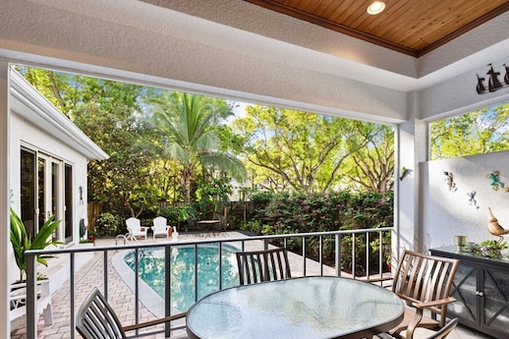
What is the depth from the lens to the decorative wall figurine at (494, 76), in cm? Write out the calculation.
Opposite edges: (490, 63), (493, 92)
True size across the line of sight: about 29.8 cm
Size in pixels = sqrt((493 - 490)^2 + (92 - 63)^2) = 29 px
Focal length: about 290 px
Distance from the camera = focal length * true size / size in pixels = 290 * 29.8 / 29 = 298.0 cm
